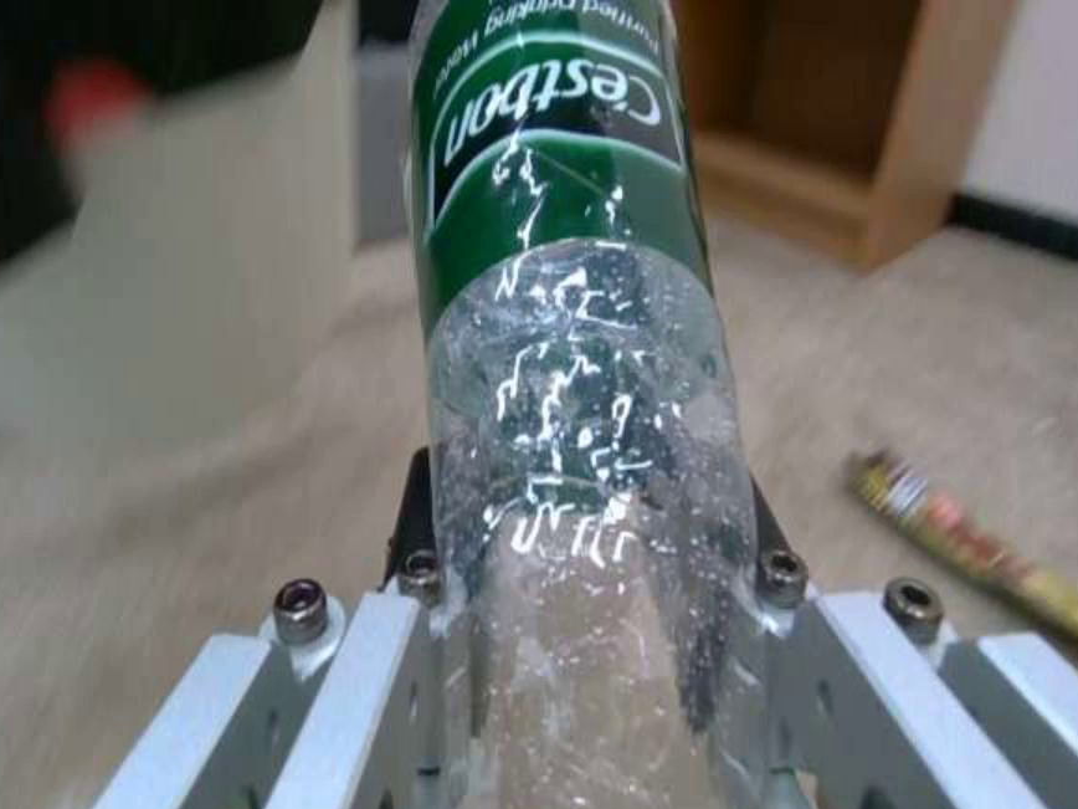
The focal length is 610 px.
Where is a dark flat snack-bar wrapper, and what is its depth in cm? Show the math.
Location: (971, 548)
Edge pixels: (964, 579), (995, 535)
Size in pixels = √((995 − 964)² + (579 − 535)²) = 54 px
Real size ≈ 4.0 cm
Distance = focal length × real size ÷ size in pixels = 610 × 4.0 ÷ 54 = 45.2 cm
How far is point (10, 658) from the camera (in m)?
0.37
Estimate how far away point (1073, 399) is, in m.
0.63
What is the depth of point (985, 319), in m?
0.77
